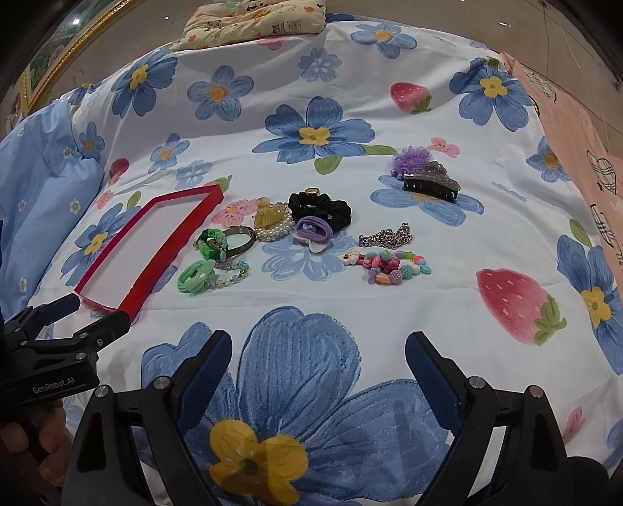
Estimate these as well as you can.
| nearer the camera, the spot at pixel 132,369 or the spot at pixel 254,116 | the spot at pixel 132,369 |
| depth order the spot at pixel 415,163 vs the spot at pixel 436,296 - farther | the spot at pixel 415,163 |
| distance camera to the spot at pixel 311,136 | 52.1 cm |
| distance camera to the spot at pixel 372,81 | 47.8 cm |
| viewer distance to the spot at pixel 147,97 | 42.8 cm |
